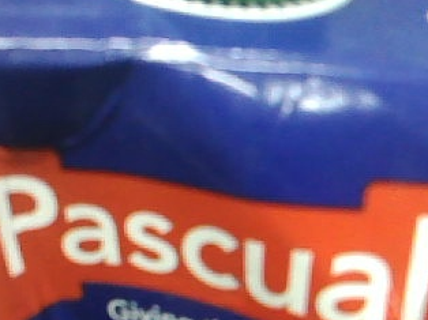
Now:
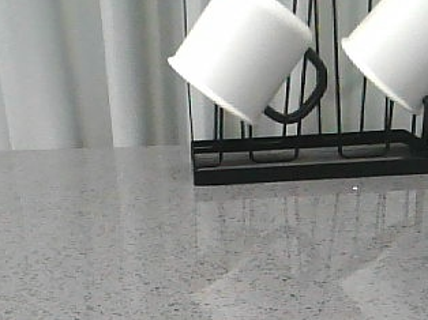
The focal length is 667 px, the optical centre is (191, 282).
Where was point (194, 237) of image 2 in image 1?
out of view
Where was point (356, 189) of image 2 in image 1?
hidden
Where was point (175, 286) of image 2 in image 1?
out of view
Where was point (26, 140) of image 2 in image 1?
out of view
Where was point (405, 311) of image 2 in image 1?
out of view
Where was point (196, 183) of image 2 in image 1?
hidden
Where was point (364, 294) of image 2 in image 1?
out of view
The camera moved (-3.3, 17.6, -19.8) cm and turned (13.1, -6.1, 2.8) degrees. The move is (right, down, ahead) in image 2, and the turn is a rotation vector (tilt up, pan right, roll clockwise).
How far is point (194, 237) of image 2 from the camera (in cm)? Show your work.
In image 1: out of view, so can't triangulate
Depth by eye ≈ 47.5 cm
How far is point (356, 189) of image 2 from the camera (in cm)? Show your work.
In image 1: hidden, so can't triangulate
Depth by eye ≈ 56.1 cm
